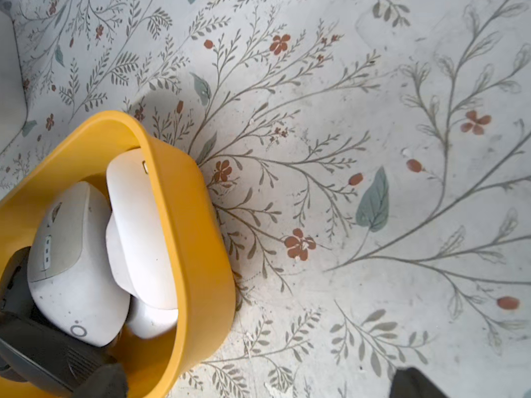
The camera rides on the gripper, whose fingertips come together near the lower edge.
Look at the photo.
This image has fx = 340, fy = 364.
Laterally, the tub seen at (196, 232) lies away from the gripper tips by 4cm to the left.
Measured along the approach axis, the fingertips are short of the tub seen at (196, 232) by 10cm.
